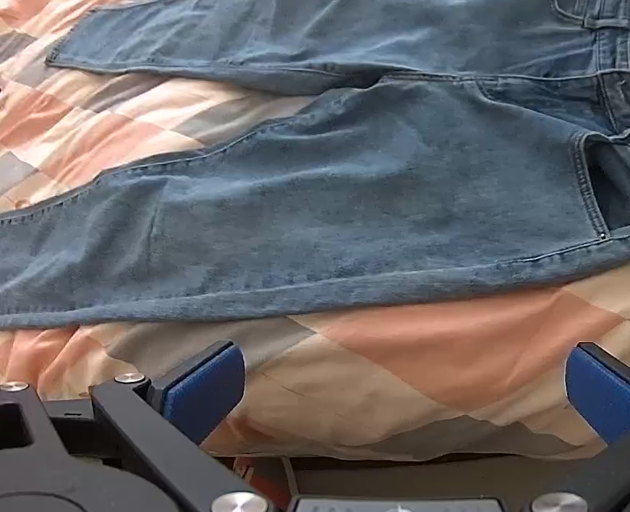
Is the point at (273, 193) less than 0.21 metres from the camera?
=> No.
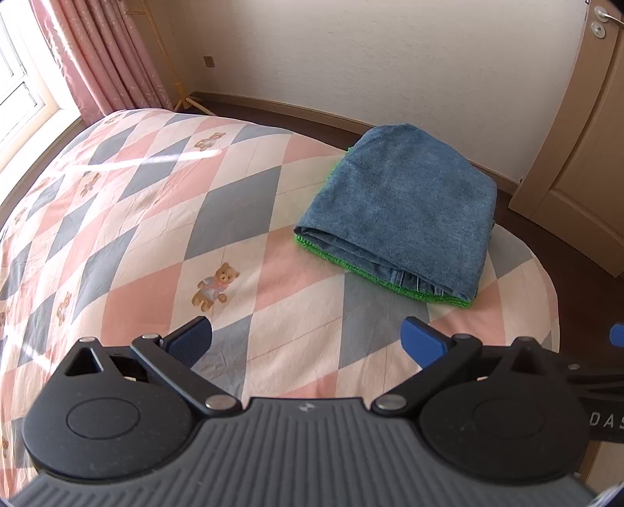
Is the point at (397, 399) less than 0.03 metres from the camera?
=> No.
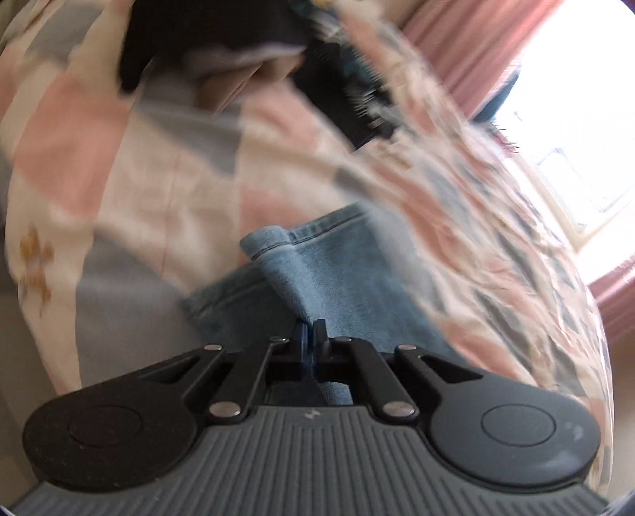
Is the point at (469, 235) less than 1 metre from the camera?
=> Yes.
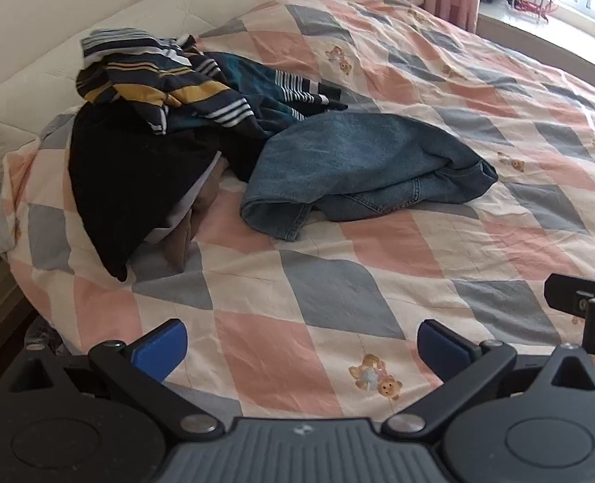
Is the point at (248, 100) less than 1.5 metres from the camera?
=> Yes.
